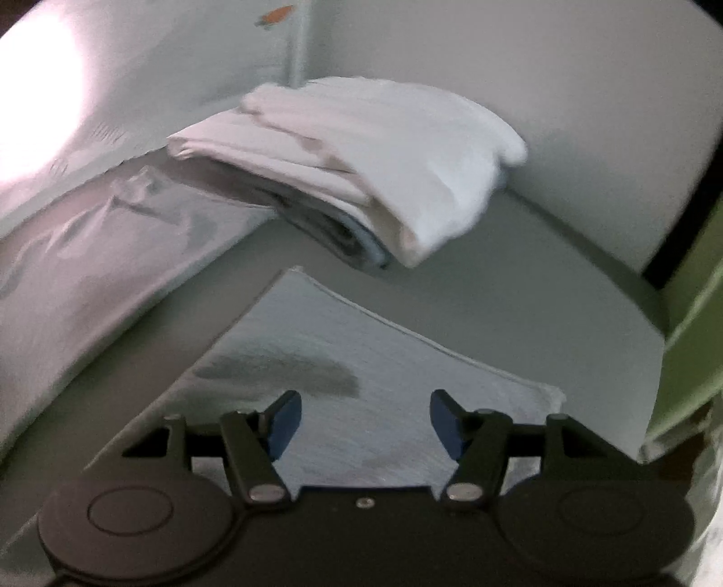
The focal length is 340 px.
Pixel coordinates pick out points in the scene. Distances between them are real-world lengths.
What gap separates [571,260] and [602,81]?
0.825 ft

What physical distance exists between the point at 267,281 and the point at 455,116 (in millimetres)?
239

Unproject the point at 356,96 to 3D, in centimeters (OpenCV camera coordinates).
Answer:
(-1.4, -23.3, 30.8)

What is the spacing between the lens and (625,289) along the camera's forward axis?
34.3 cm

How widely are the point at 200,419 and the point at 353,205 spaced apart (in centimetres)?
19.1

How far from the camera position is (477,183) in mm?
275

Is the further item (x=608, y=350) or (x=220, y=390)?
(x=608, y=350)

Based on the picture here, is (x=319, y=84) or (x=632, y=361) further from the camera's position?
(x=319, y=84)

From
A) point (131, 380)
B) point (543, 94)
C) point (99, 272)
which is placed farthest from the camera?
point (543, 94)

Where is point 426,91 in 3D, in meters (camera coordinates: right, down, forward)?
(0.068, -0.262, 0.331)

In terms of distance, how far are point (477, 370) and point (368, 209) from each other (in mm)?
148

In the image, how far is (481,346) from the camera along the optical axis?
25.3 cm

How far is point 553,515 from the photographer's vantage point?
1.73 inches

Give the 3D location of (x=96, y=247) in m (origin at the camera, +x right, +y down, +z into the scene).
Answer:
(-0.287, -0.068, 0.262)

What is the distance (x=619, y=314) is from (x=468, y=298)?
0.205 m

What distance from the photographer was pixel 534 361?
25.0cm

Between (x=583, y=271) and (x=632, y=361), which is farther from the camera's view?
(x=583, y=271)

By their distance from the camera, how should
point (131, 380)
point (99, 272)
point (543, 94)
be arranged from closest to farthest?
point (131, 380), point (99, 272), point (543, 94)

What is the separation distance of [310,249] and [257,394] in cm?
14.7

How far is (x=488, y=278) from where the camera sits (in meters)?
0.308

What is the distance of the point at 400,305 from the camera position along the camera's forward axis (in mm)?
271

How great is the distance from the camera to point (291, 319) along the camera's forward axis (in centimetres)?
24.3

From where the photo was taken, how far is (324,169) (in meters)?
0.261
